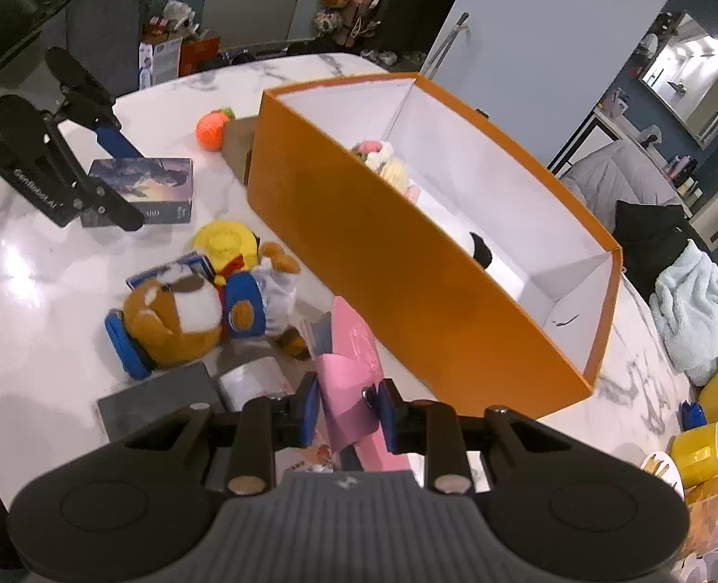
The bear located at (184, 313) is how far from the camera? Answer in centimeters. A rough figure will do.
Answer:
~17cm.
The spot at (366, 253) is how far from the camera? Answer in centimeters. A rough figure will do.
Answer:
~24cm.
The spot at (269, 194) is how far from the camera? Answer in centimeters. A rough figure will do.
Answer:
~28cm.
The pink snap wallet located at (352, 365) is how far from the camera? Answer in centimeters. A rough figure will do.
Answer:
~13cm.
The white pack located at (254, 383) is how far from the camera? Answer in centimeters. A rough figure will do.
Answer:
~19cm.
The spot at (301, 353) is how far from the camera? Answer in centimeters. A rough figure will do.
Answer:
~25cm.
